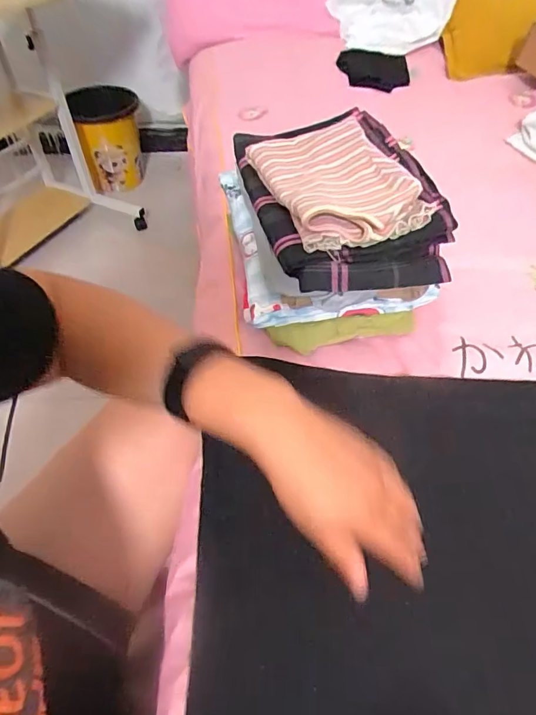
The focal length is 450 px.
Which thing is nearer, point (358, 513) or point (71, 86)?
point (358, 513)

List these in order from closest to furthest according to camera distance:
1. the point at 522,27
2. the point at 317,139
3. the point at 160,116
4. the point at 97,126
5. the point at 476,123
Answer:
the point at 317,139, the point at 476,123, the point at 522,27, the point at 97,126, the point at 160,116

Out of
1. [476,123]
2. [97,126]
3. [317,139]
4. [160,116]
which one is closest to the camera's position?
[317,139]

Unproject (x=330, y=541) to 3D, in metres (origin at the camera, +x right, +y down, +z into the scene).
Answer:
(0.042, 0.126, 0.309)

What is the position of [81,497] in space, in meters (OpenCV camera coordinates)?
(-0.183, 0.137, 0.443)

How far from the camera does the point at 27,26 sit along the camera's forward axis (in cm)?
113.6

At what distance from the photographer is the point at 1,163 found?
1445mm

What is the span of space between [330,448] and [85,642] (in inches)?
13.58

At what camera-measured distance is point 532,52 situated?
3.110 ft

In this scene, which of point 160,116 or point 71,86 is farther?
point 160,116

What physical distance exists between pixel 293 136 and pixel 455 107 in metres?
0.66

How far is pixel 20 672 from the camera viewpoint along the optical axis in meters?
0.26

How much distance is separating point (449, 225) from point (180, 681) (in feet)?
1.59

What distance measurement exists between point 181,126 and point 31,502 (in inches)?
61.00

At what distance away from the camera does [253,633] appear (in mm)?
376

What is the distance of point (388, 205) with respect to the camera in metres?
0.45

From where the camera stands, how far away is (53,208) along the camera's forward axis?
4.916ft

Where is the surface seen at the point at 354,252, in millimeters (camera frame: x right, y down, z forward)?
(89, -108, 464)

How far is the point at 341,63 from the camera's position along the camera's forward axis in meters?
1.06

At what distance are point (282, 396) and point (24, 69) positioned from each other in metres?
1.41

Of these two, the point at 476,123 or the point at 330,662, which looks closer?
the point at 330,662

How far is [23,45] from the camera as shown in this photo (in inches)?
46.51

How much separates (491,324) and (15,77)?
1.42m
